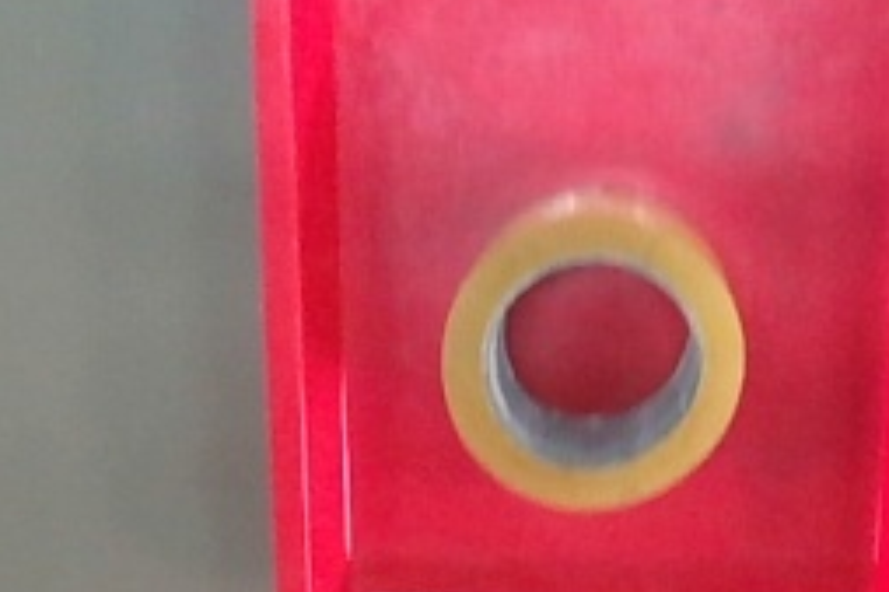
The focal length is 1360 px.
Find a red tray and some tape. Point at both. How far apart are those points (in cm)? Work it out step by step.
Red tray: pixel (372, 103), depth: about 51.9 cm
Tape: pixel (589, 225), depth: about 48.2 cm
Difference across the image: about 9.6 cm
Depth difference = 51.9 - 48.2 = 3.7 cm
Total distance = sqrt(difference across the image^2 + depth difference^2) = sqrt(9.6^2 + 3.7^2) = 10.3 cm
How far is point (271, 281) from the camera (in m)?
0.51
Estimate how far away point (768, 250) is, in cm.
53.1
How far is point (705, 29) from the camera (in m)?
0.51
